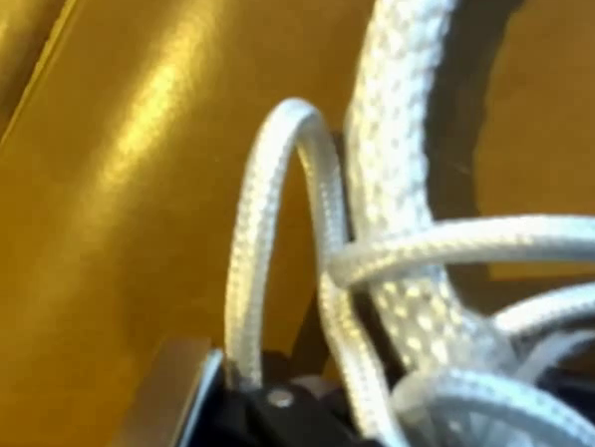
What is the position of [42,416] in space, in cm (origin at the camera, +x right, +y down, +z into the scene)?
(-6.1, 4.6, 17.5)

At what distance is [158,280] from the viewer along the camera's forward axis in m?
0.172

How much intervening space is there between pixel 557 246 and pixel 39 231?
0.125 m

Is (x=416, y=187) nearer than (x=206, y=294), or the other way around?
(x=416, y=187)

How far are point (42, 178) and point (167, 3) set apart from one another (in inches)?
2.08

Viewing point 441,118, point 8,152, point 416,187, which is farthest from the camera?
point 8,152

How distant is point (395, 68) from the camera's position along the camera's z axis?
14.2cm

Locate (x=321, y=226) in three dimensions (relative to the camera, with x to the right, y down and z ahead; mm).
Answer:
(5, 1, 148)

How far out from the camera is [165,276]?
0.563 feet

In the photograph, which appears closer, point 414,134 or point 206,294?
point 414,134

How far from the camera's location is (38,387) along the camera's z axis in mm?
176

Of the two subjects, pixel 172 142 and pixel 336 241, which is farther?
pixel 172 142

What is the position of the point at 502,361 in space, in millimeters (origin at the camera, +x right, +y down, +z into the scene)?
(38, 25, 131)

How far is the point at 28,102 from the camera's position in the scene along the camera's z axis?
0.191m

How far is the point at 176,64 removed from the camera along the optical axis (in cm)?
17.9

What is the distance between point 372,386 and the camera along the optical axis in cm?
12.6

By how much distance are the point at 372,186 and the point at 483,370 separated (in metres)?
0.040

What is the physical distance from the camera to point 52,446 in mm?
172

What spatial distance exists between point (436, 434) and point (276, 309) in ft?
0.164

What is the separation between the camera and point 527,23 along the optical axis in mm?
156

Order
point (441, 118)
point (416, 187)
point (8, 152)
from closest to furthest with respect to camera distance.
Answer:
point (416, 187), point (441, 118), point (8, 152)

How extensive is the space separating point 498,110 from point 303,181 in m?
0.045

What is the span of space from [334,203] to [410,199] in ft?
0.057
